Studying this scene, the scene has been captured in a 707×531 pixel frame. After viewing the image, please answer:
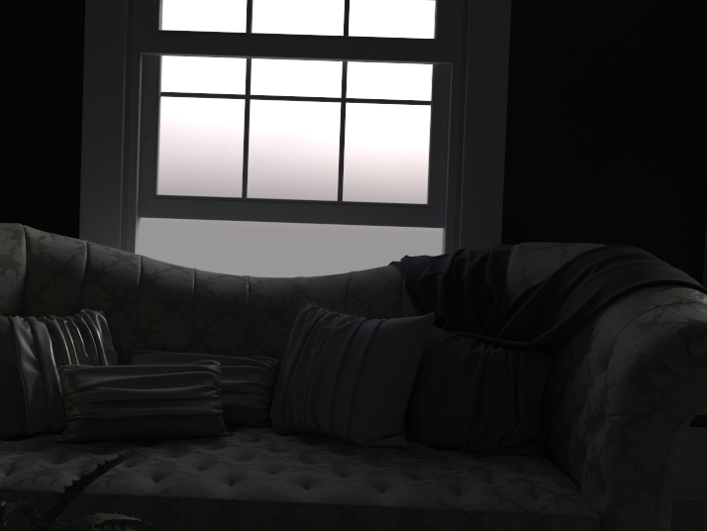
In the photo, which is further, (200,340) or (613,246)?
(200,340)

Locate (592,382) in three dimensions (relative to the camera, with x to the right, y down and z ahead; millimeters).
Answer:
(703, 345, 2612)

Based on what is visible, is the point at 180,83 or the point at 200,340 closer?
the point at 200,340

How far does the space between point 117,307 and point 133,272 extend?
16 centimetres

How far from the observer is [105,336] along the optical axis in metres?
3.13

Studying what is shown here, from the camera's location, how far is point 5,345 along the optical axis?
9.38 ft

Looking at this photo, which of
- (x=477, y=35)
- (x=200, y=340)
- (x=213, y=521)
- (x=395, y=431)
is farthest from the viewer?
(x=477, y=35)

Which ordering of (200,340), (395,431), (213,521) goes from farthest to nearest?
(200,340) > (395,431) > (213,521)

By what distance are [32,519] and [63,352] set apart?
1.99 meters

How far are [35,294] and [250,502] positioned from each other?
1.33 meters

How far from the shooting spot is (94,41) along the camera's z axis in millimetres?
3772

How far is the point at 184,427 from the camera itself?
2817mm

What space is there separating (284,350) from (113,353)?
619 millimetres

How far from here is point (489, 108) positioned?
12.5ft

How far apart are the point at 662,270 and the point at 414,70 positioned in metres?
1.62

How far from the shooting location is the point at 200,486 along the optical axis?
2380 millimetres

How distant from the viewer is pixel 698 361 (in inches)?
91.0

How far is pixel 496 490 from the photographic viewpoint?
243 centimetres

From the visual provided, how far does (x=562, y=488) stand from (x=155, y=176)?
2266mm

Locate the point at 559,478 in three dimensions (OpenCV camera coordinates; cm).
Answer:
(61, 63, 261)

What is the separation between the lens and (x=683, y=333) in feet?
7.60

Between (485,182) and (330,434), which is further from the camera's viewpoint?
(485,182)

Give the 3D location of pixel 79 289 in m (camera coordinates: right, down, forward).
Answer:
(-1.02, 0.09, 3.23)
